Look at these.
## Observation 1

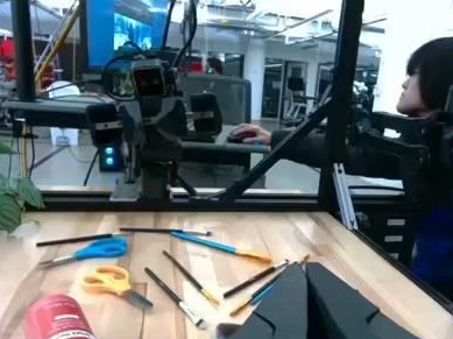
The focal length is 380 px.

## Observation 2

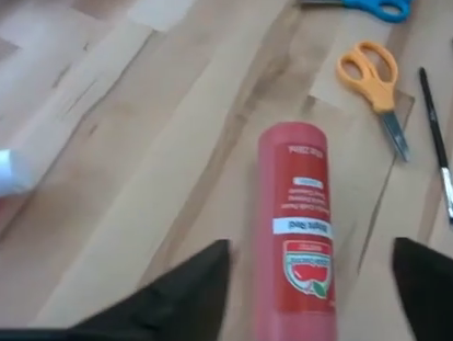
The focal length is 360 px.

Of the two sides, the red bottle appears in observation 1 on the left.
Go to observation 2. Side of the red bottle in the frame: right.
